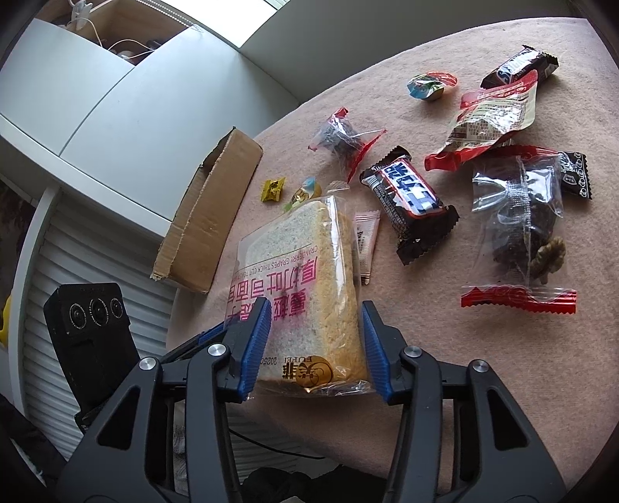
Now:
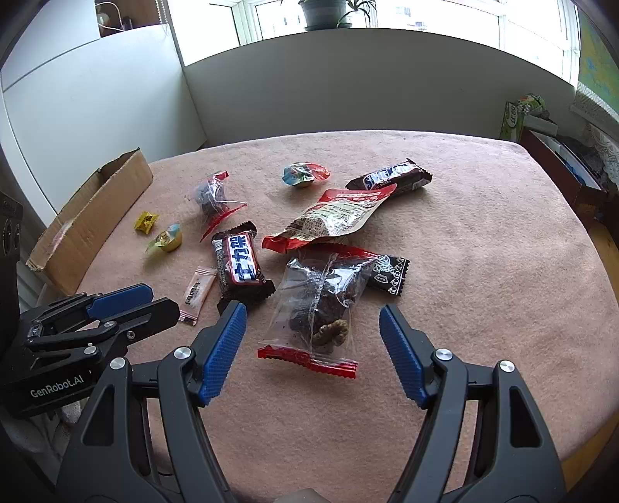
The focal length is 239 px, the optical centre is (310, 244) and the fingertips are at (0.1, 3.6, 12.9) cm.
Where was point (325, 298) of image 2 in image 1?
[536, 211]
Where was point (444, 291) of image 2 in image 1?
out of view
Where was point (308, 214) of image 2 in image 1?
[465, 119]
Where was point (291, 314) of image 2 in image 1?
[498, 240]
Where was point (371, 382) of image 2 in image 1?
[584, 315]
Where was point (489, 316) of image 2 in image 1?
out of view
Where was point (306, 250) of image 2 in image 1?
[483, 160]
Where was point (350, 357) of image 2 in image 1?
[563, 285]
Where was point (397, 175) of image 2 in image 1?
[527, 63]
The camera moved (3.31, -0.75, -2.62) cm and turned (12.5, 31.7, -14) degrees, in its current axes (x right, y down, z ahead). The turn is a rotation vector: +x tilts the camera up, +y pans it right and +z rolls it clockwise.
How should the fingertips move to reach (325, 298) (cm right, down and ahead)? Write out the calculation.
Same point in image 1: (536, 211)
Lens distortion: too large to triangulate
Estimated depth ≈ 12.1 cm
Right of the camera = (x − centre x) × depth / focal length = (325 − 310) × 12.1 / 239 = 0.8 cm
Down from the camera = (y − centre y) × depth / focal length = (298 − 244) × 12.1 / 239 = 2.7 cm
Offset = (right, down, depth) − fingertips = (0.8, 2.7, 12.1) − (0.1, 3.6, 12.9) = (0.7, -0.9, -0.8) cm
Between the fingers? yes
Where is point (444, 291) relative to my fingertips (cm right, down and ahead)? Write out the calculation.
Same point in image 1: out of view, so can't triangulate
Estimated depth ≈ 13.7 cm
Right of the camera ≈ 8.8 cm
Down from the camera ≈ 3.2 cm
Offset = (right, down, depth) − fingertips = (8.8, 3.2, 13.7) − (0.1, 3.6, 12.9) = (8.7, -0.4, 0.8) cm
Between the fingers? no
